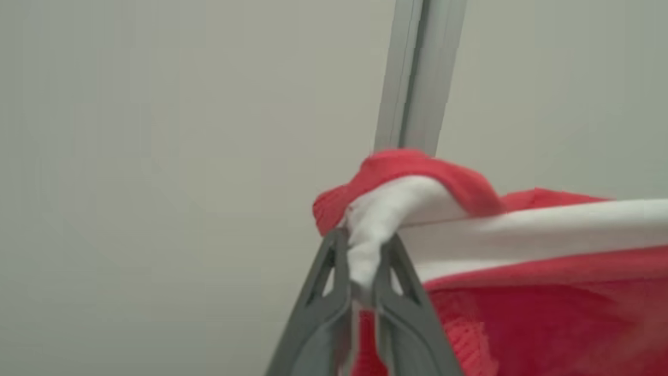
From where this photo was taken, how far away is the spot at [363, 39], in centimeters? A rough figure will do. Maybe 44 cm.
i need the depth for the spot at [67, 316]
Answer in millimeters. Close to 446 mm.
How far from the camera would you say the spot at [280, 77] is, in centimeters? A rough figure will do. Its depth is about 43 cm.
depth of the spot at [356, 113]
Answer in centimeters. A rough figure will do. About 46 cm.
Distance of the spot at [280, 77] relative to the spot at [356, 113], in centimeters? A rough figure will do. Close to 9 cm.
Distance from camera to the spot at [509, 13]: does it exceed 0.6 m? No
